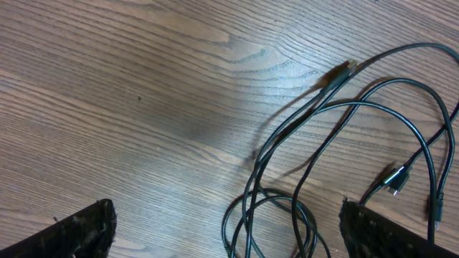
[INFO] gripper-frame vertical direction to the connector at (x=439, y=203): down
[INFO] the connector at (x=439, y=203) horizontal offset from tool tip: 27 cm right
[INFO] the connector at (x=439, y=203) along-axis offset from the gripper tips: 16 cm
